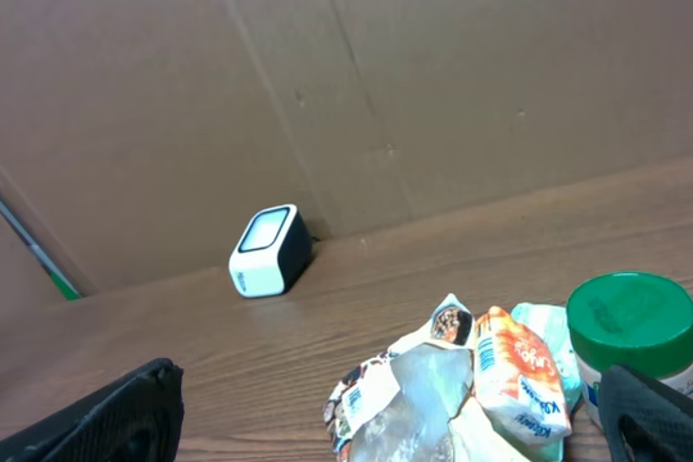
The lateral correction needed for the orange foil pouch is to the right.
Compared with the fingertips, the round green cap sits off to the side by 12.8 cm right.
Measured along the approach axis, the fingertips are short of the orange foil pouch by 10.8 cm.
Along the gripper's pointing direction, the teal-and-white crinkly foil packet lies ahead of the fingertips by 19.0 cm.
